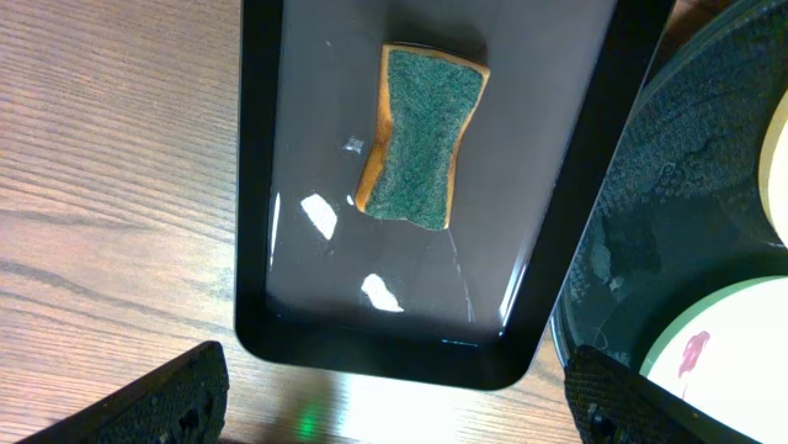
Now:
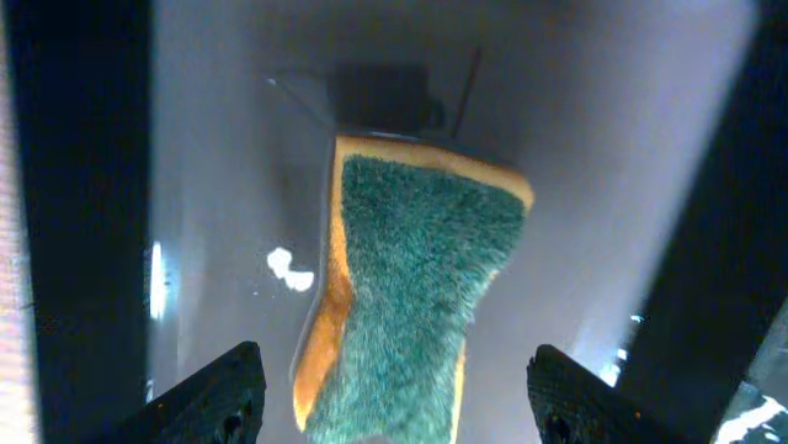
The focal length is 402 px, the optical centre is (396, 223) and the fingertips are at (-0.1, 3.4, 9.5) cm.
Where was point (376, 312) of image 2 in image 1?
[405, 137]
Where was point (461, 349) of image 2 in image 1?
[450, 160]
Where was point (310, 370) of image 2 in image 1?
[367, 180]
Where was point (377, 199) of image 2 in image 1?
[405, 72]
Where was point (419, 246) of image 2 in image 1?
[427, 102]
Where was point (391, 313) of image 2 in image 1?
[412, 141]
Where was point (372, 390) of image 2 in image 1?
[401, 187]
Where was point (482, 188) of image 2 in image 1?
[459, 67]
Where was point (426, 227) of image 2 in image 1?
[431, 91]
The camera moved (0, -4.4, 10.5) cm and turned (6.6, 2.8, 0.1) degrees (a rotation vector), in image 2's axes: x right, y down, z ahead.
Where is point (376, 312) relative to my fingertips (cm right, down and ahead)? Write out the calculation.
In image 1: (405, 137)
Lens distortion: small
Corrected for the turn = (405, 137) rotated by (-6.6, -2.8, -0.1) degrees = (385, 184)
Parallax in y = 184 - 312 = -128 px
Pixels from centre = 184 - 223 = -39 px
Depth = (focal length * move down - pixels from centre * move ahead) / parallax = (402 * (-4.4) - (-39) * 10.5) / (-128) = (-1768.8 - (-409.5)) / (-128) = -1359.3 / (-128) = 10.6 cm
Right of the camera = (x - centre x) * depth / focal length = (376 - 396) * 10.6 / 402 = -0.5 cm
Down from the camera = (y - centre y) * depth / focal length = (312 - 223) * 10.6 / 402 = 2.3 cm
From the fingertips = (right, down, depth) - fingertips = (-0.5, 2.3, 10.6) - (-0.1, 3.4, 9.5) = (-0.4, -1.1, 1.1) cm
Is that point where the fingertips would close? maybe
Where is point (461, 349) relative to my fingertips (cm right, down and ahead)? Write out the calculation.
In image 1: (450, 160)
Lens distortion: small
Corrected for the turn = (450, 160) rotated by (-6.6, -2.8, -0.1) degrees = (430, 207)
Parallax in y = 207 - 349 = -142 px
Pixels from centre = 207 - 223 = -16 px
Depth = (focal length * move down - pixels from centre * move ahead) / parallax = (402 * (-4.4) - (-16) * 10.5) / (-142) = (-1768.8 - (-168)) / (-142) = -1600.8 / (-142) = 11.3 cm
Right of the camera = (x - centre x) * depth / focal length = (461 - 396) * 11.3 / 402 = 1.8 cm
Down from the camera = (y - centre y) * depth / focal length = (349 - 223) * 11.3 / 402 = 3.5 cm
From the fingertips = (right, down, depth) - fingertips = (1.8, 3.5, 11.3) - (-0.1, 3.4, 9.5) = (1.9, 0.1, 1.8) cm
Is that point where the fingertips would close? no
